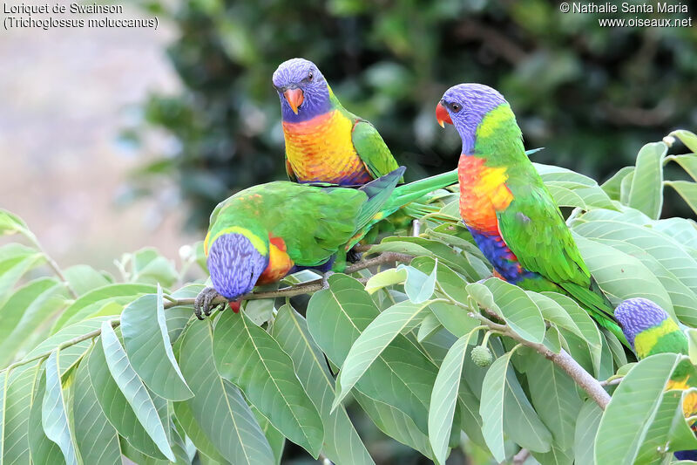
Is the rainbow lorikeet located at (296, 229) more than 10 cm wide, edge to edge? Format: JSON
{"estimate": false}
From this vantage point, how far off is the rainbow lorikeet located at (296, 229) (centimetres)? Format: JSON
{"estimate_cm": 90.6}
